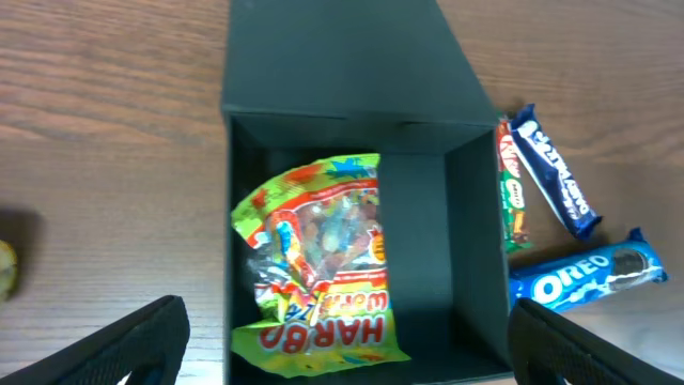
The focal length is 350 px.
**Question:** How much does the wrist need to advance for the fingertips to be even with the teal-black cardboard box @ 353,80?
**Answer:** 0.193m.

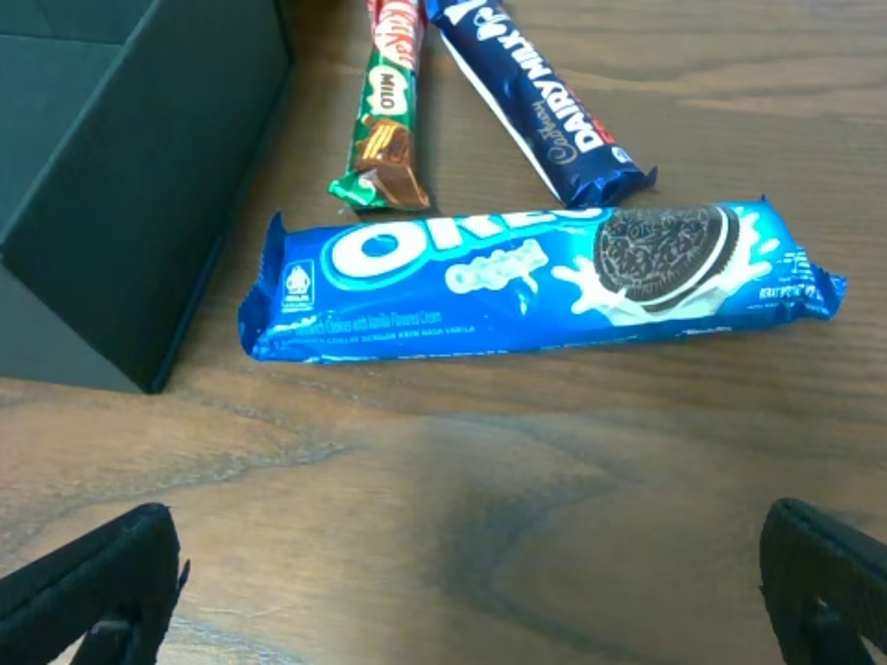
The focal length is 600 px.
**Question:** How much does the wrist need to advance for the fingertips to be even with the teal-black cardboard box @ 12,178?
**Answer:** 0.179m.

